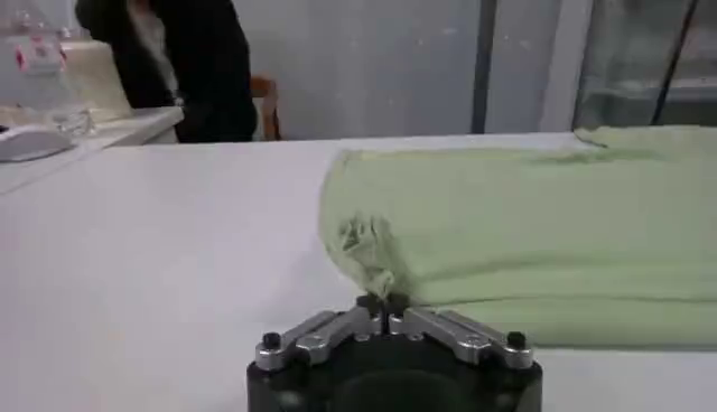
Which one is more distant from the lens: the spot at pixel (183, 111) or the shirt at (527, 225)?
Of the two, the spot at pixel (183, 111) and the shirt at (527, 225), the farther is the spot at pixel (183, 111).
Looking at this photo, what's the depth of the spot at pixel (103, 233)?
From where the picture was taken, the spot at pixel (103, 233) is about 32.1 cm away.
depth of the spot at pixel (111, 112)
The spot at pixel (111, 112) appears at a camera distance of 71.0 cm.
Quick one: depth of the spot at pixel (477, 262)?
From where the picture was taken, the spot at pixel (477, 262) is about 24.3 cm away.
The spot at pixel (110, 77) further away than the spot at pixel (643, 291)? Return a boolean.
True
